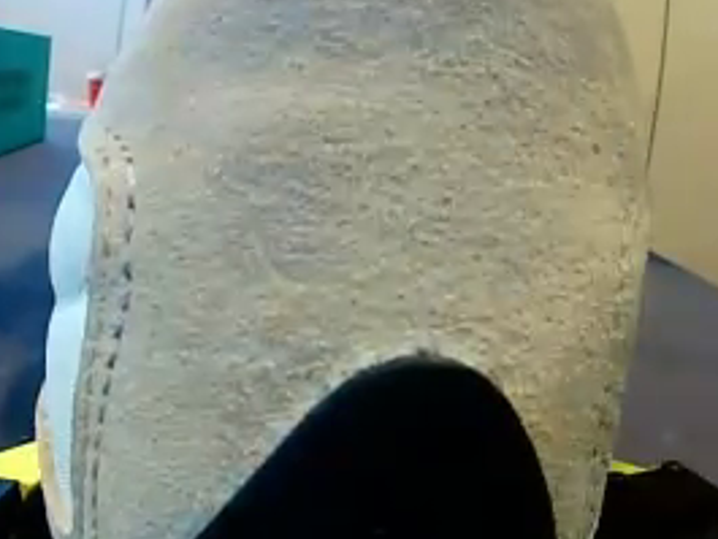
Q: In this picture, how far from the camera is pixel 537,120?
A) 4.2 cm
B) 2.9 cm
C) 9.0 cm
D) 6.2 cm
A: D) 6.2 cm
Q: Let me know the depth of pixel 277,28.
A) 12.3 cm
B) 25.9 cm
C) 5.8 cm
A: C) 5.8 cm
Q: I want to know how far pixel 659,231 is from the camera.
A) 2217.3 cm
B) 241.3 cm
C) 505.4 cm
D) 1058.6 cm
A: B) 241.3 cm
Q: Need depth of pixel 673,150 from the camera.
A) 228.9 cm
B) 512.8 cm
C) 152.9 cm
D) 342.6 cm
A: A) 228.9 cm
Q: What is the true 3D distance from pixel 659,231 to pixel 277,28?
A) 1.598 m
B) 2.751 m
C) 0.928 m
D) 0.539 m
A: B) 2.751 m
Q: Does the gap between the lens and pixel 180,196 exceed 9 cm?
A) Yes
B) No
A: B) No
